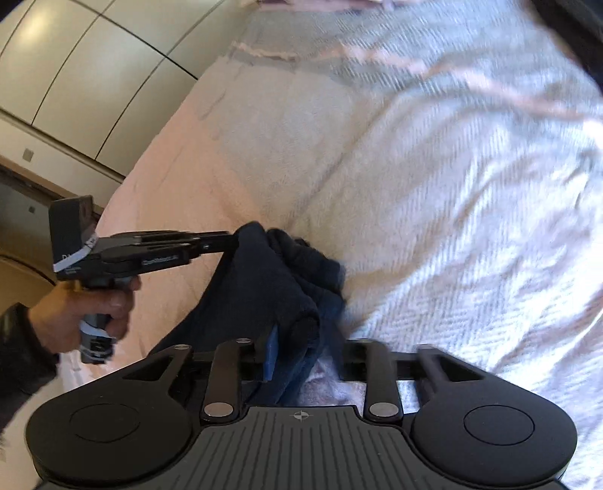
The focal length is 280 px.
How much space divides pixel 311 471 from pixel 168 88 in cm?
193.0

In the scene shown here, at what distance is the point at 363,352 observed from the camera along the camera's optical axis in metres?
0.098

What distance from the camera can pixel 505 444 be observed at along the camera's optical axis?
3.7 centimetres

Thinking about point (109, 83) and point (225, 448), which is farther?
point (109, 83)

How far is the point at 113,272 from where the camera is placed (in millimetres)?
199

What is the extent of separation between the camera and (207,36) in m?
1.258

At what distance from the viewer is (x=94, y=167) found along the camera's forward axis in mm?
1359

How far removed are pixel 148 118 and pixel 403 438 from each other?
6.357ft

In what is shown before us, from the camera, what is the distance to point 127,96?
48.77 inches

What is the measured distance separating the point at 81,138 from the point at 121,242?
1.734m

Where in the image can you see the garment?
(286, 287)

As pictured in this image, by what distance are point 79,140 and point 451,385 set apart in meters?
2.000

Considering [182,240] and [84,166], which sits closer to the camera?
[182,240]

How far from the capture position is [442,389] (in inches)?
2.36

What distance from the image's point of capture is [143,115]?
1.375 metres

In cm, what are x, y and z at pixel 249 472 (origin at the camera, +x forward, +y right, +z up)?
(3.8, -1.0, -3.7)

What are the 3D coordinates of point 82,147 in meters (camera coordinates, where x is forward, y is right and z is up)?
(1.237, -1.404, 0.713)

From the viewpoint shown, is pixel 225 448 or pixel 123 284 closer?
pixel 225 448
